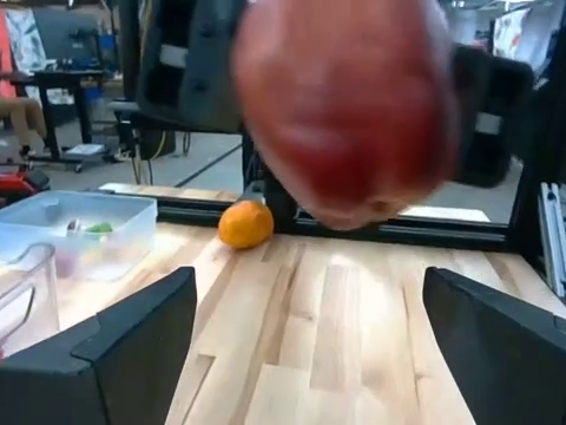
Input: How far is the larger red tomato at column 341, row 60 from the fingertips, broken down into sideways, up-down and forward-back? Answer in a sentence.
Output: The larger red tomato at column 341, row 60 is 5 millimeters to the right, 59 millimeters up and 0 millimeters back.
